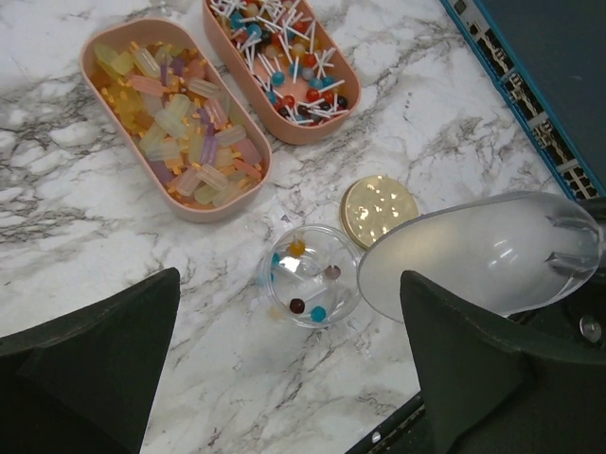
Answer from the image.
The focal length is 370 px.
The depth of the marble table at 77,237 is 31.1 cm.
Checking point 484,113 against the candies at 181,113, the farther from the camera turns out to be point 484,113.
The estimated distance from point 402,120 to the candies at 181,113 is 24.7 cm.
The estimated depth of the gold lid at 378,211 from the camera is 38.1 cm.
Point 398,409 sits 34.6 cm from the camera.
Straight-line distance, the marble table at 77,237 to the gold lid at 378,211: 27.8 cm.
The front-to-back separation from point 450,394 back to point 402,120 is 33.3 cm.
